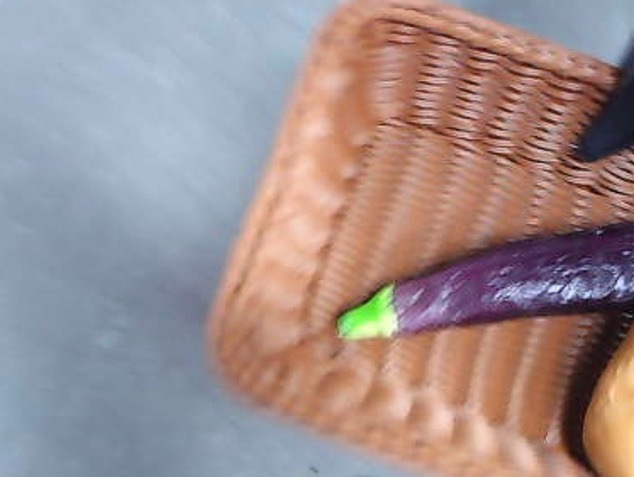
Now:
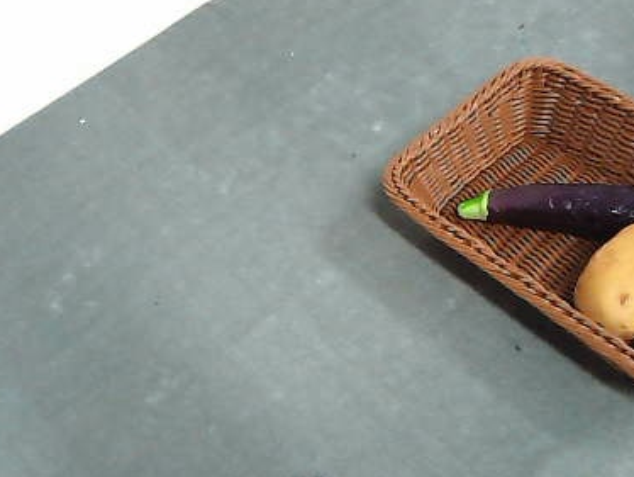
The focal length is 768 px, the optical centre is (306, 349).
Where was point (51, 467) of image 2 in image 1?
out of view
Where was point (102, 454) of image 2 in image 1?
[50, 406]
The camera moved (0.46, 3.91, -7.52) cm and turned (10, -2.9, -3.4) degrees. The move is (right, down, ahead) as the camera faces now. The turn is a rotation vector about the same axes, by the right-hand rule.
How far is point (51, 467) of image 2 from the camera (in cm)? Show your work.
Same point in image 1: out of view, so can't triangulate
Estimated depth ~ 58.6 cm
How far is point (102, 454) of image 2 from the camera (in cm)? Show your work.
Same point in image 1: (50, 406)
Lens distortion: small
Without the rotation = (50, 406) rotated by (-10, 2.9, 3.4) degrees = (79, 527)
Disparity in y = 527 - 454 = 73 px
Pixels from centre = 527 - 349 = 178 px
Depth = (focal length * move down - pixels from centre * move ahead) / disparity = (768 * 3.91 - 178 * (-7.52)) / 73 = (3002.88 - (-1338.56)) / 73 = 4341.44 / 73 = 59.5 cm
